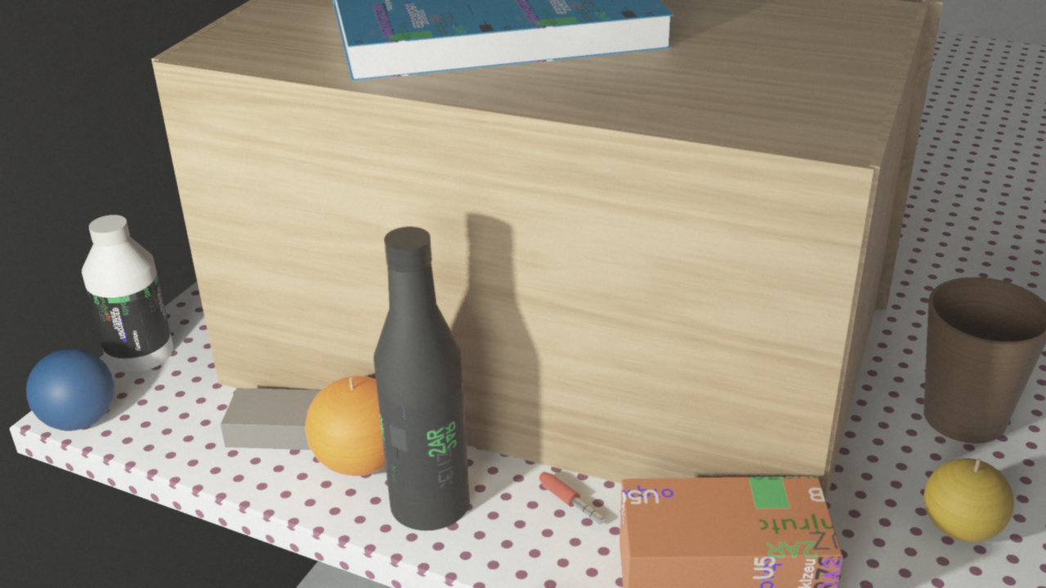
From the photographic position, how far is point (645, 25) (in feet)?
2.736

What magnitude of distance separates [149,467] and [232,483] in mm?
72

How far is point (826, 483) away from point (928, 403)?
16.3 centimetres

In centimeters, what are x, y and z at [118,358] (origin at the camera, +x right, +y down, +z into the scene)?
(-35.1, 5.6, 101.4)

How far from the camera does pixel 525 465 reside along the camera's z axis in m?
0.911

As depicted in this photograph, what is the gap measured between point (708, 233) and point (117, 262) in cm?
50.8

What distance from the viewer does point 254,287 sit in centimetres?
92.8

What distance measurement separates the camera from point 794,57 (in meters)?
0.828

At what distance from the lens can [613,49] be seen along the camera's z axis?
0.839 metres

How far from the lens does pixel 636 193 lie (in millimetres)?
752

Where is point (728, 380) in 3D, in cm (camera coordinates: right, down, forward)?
(14.1, 5.9, 80.3)

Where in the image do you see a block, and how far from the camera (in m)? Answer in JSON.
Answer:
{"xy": [267, 419], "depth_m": 0.926}

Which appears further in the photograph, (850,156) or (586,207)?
(586,207)

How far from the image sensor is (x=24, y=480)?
1.279 m

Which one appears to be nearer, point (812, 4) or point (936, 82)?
point (812, 4)

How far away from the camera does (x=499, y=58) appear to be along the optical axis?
824 millimetres

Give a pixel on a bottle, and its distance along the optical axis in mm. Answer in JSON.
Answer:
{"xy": [126, 298], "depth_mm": 982}

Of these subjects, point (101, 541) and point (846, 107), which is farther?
point (101, 541)

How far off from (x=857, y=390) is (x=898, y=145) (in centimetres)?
21.8
